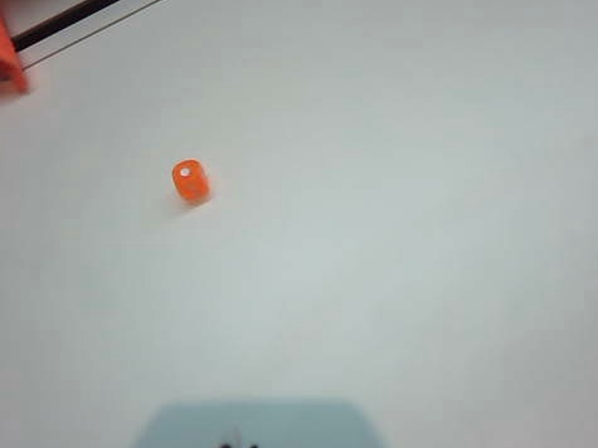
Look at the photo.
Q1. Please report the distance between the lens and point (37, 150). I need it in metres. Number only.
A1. 0.270

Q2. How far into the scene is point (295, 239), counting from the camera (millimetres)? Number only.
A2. 220

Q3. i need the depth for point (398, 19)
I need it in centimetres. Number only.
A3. 26.2

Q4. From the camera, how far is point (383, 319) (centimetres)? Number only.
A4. 19.8

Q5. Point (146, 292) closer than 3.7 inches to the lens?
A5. No.

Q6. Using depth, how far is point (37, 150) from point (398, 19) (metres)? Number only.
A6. 0.178

